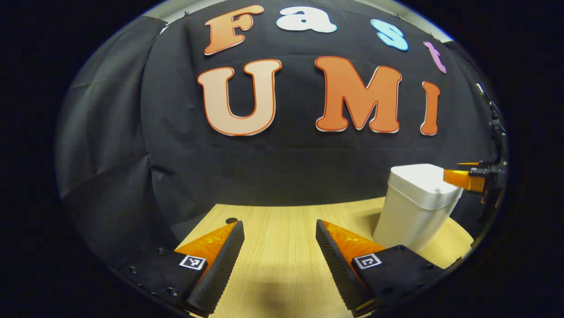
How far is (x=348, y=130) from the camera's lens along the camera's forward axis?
1.637ft

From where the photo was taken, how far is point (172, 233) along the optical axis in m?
0.499

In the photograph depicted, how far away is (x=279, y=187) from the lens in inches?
23.79

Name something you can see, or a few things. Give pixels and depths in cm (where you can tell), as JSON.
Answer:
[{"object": "white plastic desktop garbage bin", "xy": [415, 205]}, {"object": "pale wood-grain worktop", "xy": [280, 250], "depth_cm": 38.7}]

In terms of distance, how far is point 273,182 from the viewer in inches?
23.50

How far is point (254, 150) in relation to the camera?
0.547 meters

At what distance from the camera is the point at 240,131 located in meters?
0.513

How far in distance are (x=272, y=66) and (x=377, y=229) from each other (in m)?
0.702

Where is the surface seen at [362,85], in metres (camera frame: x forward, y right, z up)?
(0.431, 0.290, 0.296)

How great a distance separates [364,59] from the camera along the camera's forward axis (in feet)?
1.269

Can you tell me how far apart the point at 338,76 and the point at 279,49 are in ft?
0.753

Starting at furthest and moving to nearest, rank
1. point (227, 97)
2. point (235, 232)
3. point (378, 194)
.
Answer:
point (378, 194)
point (227, 97)
point (235, 232)

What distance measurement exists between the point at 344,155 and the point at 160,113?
73.7cm

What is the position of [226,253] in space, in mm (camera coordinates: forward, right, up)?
(85, -39, -78)

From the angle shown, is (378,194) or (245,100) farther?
(378,194)

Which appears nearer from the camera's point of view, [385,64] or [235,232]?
[235,232]

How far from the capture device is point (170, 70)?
1.309ft

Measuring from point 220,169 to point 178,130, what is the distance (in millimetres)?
251
